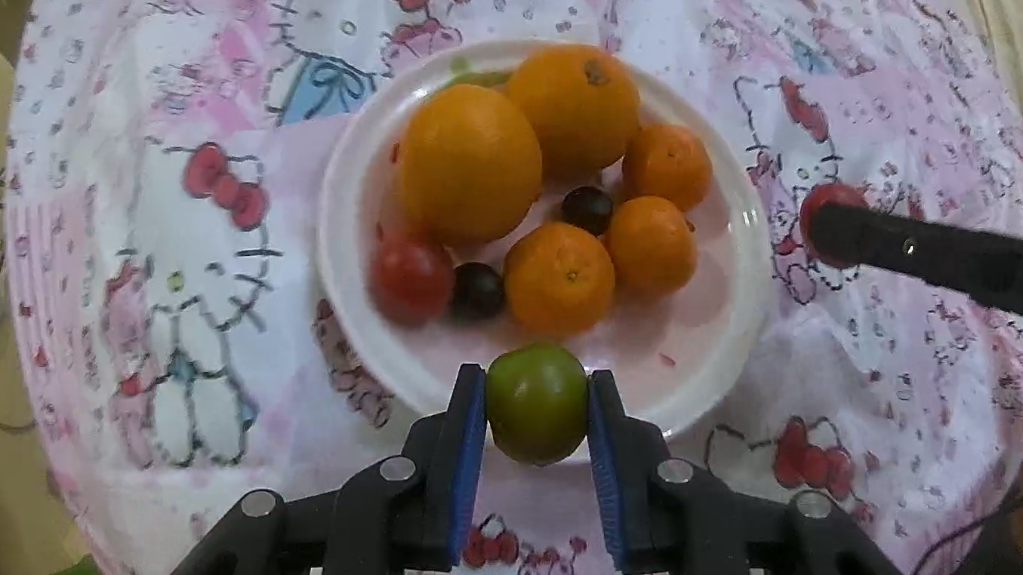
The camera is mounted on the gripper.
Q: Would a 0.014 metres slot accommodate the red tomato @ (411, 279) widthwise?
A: No
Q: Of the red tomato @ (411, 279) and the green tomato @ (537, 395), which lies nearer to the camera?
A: The green tomato
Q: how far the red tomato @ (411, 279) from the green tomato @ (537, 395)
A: 0.069 metres
